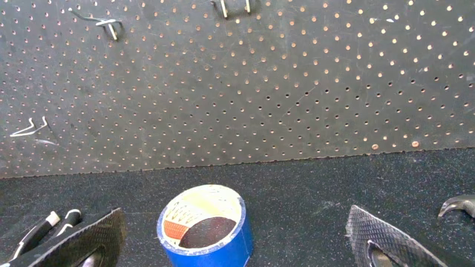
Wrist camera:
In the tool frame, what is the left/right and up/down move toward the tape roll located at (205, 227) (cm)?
left 3.8 cm, down 15.9 cm
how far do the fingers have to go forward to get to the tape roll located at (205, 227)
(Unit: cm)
12.9 cm
